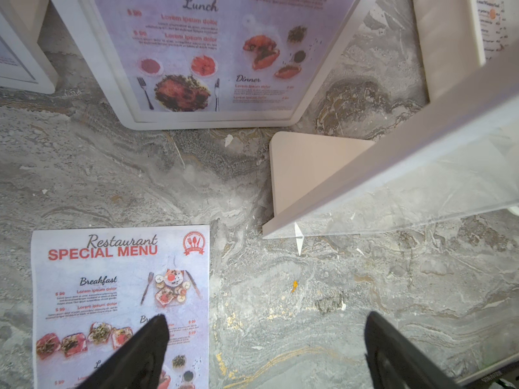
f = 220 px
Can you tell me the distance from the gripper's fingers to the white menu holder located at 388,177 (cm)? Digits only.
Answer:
7.5
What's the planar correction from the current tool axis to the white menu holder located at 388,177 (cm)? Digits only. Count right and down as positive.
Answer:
[4.6, -5.8]
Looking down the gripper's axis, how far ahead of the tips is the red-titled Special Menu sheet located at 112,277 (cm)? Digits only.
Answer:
7.9
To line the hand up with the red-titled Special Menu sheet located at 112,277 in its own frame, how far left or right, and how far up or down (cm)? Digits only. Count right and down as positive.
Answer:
[-13.4, 5.6]
